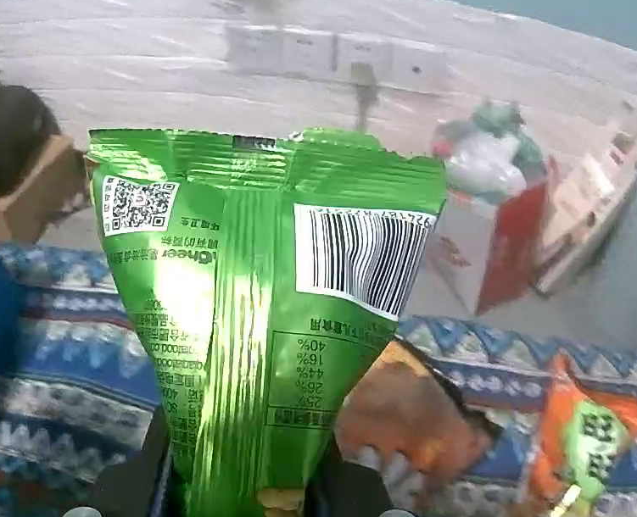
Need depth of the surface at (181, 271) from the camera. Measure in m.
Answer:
0.087 m
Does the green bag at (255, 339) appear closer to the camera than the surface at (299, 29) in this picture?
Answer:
yes
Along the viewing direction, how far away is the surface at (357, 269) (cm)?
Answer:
9.0 cm
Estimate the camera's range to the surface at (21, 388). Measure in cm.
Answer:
30.3 cm
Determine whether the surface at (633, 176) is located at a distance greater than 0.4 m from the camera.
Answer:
yes
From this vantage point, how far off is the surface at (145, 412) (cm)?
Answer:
30.5 cm
